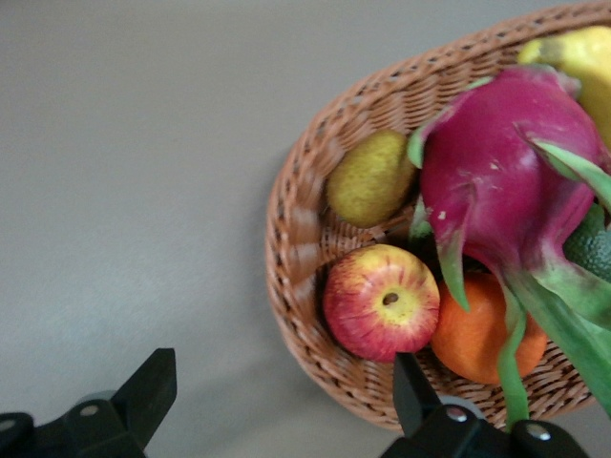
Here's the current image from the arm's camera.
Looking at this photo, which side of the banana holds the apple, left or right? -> Left
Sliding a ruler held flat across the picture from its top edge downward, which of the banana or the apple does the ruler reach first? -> The banana
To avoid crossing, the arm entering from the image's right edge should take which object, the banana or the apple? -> The banana
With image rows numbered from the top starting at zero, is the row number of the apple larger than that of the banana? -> Yes
